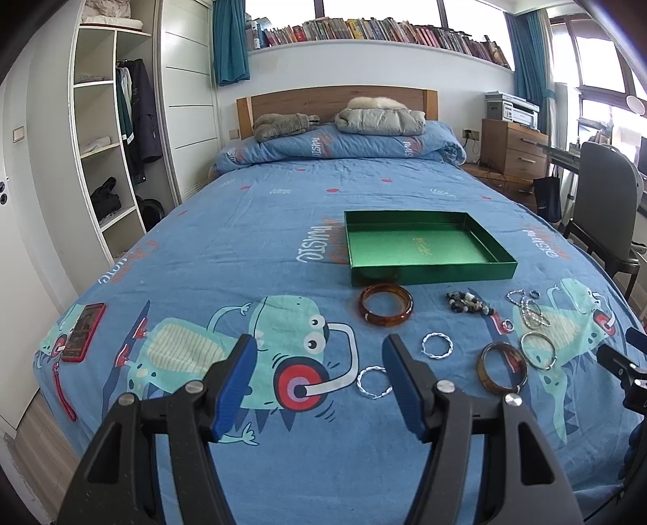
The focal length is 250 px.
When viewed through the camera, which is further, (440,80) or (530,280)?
(440,80)

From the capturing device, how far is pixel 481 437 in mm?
168

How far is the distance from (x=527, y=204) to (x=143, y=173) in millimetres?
2825

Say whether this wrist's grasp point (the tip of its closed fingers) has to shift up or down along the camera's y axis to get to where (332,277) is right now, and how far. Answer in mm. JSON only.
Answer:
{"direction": "up", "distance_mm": 26}

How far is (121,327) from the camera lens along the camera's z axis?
0.331 m

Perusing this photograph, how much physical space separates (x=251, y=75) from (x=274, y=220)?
1733 millimetres

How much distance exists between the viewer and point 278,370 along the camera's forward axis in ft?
0.876

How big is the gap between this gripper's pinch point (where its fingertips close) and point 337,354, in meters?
0.165

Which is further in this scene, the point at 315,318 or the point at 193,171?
the point at 193,171

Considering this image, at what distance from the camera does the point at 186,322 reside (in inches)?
13.29

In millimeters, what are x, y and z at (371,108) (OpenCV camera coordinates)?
(317, -1007, 1268)

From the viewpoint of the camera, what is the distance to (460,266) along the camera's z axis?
33.8 centimetres

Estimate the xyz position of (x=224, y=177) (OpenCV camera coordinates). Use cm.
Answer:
(-52.9, -52.2, 123.3)

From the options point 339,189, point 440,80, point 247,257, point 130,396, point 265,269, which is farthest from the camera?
point 440,80

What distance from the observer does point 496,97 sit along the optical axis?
3.915 ft

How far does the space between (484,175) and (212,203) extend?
5.699 ft

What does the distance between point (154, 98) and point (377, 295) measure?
163.5 cm

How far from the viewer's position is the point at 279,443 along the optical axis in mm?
197

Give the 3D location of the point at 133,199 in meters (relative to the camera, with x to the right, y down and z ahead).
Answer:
(-1.008, -0.393, 1.019)

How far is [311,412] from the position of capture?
8.77 inches

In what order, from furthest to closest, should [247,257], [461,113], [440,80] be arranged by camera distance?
[461,113], [440,80], [247,257]

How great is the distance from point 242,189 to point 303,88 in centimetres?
121.3

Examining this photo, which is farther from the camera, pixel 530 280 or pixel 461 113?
pixel 461 113

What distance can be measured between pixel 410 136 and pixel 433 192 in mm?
748

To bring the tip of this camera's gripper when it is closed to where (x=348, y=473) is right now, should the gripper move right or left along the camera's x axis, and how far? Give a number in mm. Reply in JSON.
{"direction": "right", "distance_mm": 26}

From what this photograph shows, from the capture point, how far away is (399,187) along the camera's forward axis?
0.799 m

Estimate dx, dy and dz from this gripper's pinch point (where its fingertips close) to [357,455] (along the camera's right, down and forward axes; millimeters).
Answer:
(34, 135, 51)
